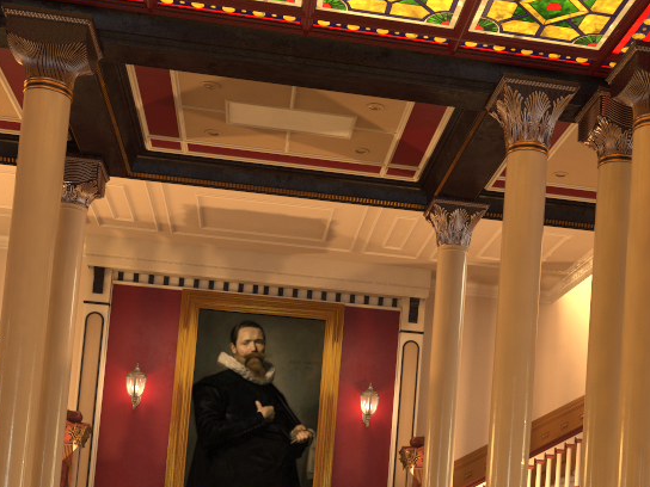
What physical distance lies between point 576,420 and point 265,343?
5314mm

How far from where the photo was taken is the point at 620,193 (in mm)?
8986

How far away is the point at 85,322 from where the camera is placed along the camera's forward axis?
643 inches

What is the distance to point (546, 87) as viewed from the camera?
903 cm

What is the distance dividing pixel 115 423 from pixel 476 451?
573 cm

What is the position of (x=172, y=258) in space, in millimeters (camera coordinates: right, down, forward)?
(-2304, 265, 16431)

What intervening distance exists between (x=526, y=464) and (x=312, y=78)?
3.83 m

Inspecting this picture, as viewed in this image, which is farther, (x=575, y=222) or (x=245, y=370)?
(x=245, y=370)

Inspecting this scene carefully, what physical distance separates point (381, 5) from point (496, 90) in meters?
1.24

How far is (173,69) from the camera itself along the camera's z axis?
31.6ft

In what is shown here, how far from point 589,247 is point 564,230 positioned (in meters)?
0.85

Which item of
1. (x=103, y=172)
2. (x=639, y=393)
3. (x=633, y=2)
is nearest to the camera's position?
(x=639, y=393)

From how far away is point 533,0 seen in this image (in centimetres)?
847

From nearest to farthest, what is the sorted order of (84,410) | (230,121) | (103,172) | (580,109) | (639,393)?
(639,393), (580,109), (230,121), (103,172), (84,410)

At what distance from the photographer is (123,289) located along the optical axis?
16638 mm

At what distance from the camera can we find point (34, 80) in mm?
8815

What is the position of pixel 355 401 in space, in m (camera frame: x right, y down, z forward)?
(0.49, 2.49, 16.45)

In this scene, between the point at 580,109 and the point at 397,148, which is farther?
the point at 397,148

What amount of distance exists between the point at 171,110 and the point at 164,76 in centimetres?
78

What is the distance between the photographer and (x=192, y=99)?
36.0 feet

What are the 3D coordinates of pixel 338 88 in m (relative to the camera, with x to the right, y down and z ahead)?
(0.12, -1.32, 9.64)

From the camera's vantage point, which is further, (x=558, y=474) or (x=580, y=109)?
(x=558, y=474)

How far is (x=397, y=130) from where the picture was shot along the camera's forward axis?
1119cm
